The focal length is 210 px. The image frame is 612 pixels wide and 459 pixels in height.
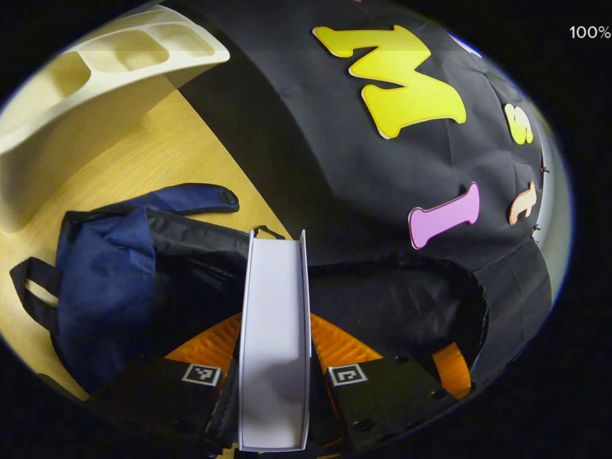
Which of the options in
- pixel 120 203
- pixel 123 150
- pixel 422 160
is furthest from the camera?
pixel 422 160

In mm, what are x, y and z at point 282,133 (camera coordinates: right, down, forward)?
(-44, -232, 383)

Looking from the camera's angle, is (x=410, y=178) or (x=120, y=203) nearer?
(x=120, y=203)

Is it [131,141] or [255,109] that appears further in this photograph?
[255,109]

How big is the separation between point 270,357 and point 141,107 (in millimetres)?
404

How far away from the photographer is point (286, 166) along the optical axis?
44.3 centimetres

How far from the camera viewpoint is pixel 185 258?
19.9cm

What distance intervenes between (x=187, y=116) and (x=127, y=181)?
0.24 m

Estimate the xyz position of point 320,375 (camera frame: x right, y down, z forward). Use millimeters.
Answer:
(10, 77, 71)

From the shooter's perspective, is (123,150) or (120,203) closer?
(120,203)

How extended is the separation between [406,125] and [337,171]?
212mm

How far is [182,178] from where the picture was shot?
0.27m

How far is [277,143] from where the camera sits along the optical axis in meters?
0.40

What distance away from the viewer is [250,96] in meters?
0.32

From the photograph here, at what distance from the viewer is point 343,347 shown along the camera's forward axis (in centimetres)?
9.2

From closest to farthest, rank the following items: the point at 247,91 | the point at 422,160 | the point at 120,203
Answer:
the point at 120,203 → the point at 247,91 → the point at 422,160

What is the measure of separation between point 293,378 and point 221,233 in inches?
6.90

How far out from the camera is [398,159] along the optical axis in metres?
0.41

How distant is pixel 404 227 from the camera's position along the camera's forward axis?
51.7 centimetres

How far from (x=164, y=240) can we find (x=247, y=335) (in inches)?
5.33

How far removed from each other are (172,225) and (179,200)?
85 mm

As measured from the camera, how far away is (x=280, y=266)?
13.7 centimetres

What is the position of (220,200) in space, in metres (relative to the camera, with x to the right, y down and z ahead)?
(-0.147, -0.058, 0.322)
